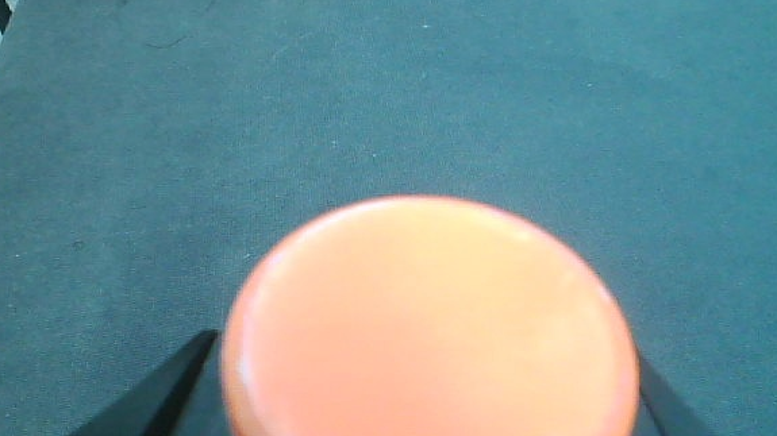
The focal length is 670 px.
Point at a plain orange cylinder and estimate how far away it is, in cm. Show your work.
Location: (430, 352)
Edge pixels: (220, 365), (638, 365)
Apparent span = 638 − 220 = 418 px
Actual span ≈ 4.8 cm
Depth = focal length × actual span / apparent span = 670 × 4.8 / 418 = 7.7 cm
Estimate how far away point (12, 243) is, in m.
0.54
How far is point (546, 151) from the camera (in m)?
0.57
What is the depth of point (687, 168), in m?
0.55
